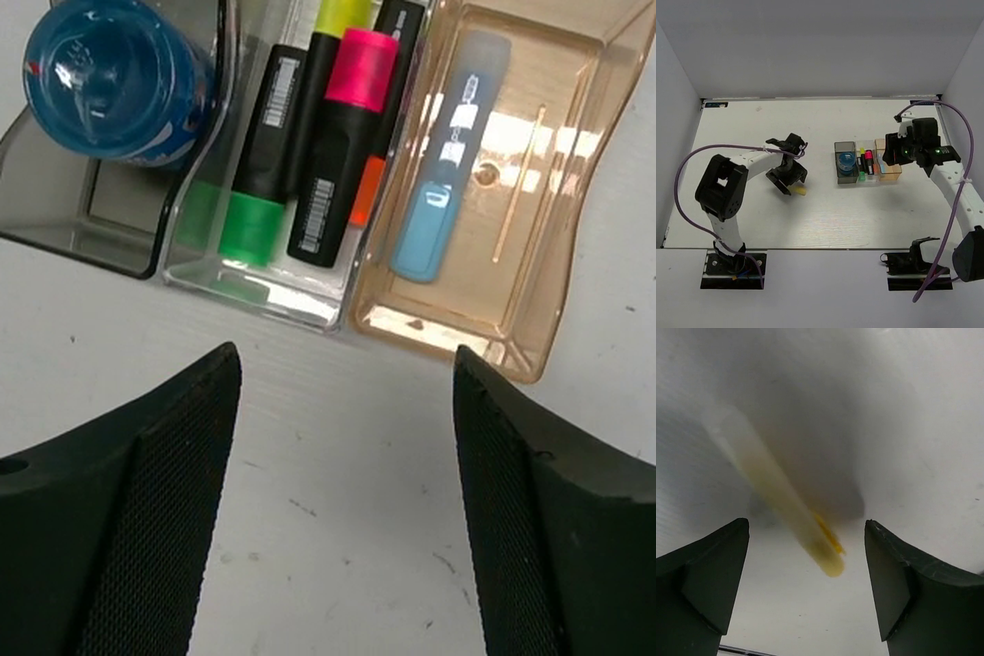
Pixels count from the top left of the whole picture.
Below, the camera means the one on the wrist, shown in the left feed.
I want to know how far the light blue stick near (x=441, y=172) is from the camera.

0.282 meters

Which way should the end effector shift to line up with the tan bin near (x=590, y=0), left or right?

right

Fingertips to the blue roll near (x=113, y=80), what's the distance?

0.157 meters

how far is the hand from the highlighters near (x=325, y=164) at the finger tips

0.143 meters

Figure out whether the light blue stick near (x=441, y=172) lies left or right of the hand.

right

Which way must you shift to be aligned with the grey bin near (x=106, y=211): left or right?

left

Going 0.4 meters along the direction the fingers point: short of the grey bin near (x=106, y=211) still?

no

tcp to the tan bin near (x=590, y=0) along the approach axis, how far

0.171 meters

